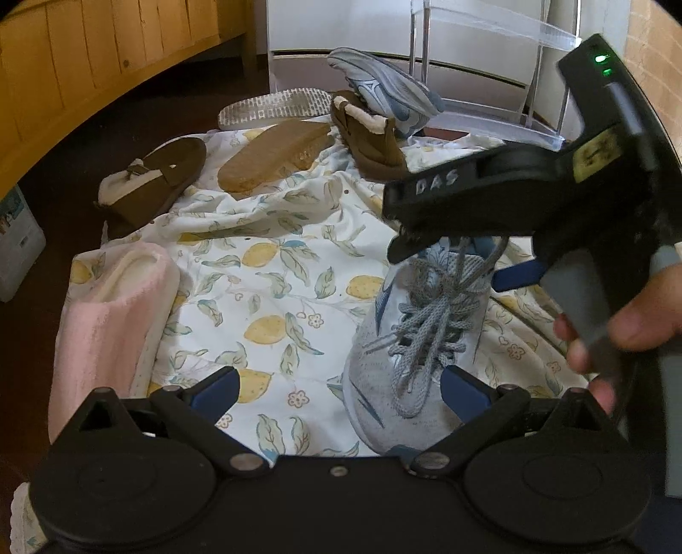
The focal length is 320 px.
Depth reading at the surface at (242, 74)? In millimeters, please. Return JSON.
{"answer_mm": 874}
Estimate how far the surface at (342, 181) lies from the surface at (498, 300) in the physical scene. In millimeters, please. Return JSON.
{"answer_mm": 252}
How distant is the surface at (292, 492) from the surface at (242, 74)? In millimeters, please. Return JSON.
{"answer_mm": 1182}
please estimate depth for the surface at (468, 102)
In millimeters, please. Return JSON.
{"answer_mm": 638}
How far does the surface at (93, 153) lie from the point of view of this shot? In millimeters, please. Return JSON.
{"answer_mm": 540}
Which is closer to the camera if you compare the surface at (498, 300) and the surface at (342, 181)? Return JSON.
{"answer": "surface at (498, 300)"}
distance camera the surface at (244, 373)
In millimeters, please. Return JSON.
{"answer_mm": 250}
